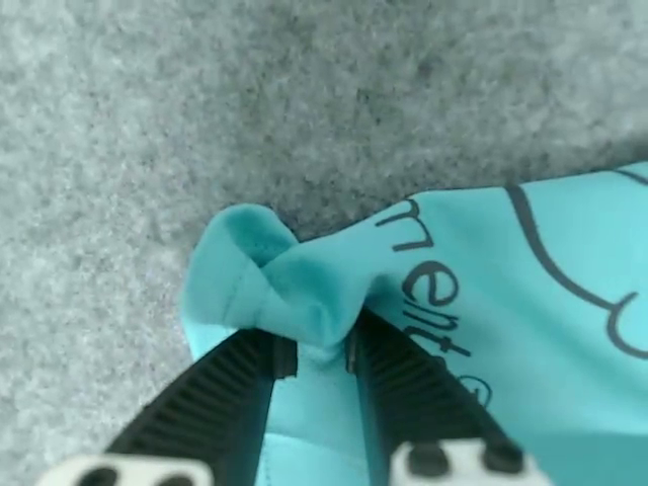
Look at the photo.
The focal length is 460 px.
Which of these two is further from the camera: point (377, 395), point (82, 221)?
point (82, 221)

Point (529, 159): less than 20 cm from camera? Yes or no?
Yes.

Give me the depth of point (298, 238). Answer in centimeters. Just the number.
11.9

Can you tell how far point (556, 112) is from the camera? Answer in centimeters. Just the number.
11.0

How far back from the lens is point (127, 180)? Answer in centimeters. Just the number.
11.6

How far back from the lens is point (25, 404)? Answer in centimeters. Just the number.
13.7

